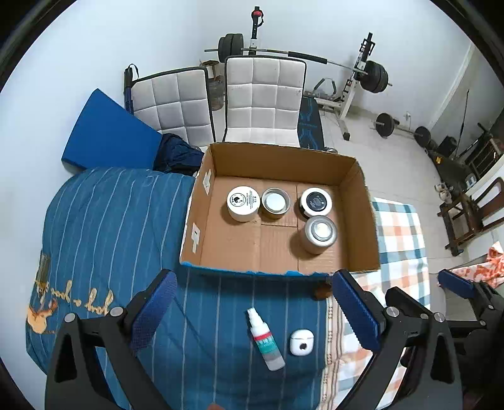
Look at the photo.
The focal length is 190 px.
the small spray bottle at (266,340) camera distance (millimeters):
289
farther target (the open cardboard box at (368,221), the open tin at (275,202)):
open tin
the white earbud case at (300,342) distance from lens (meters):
0.29
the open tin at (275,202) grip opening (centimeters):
6
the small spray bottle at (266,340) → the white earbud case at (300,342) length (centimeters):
7
